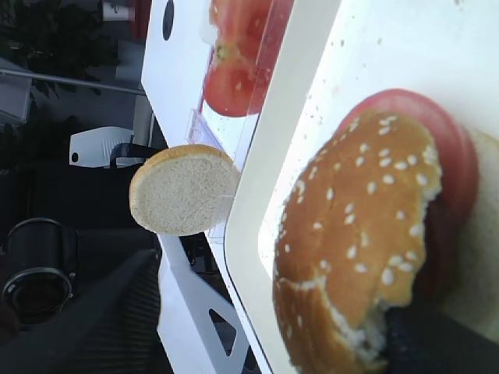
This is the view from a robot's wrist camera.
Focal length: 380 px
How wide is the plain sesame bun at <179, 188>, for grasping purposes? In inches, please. 2.9 in, roughly.
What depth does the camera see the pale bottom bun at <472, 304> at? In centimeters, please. I'd say 12.4 cm.
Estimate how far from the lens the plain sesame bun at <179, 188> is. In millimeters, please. Estimated at 284 mm.
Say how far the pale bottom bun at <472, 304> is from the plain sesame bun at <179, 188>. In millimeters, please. Roughly 205 mm.
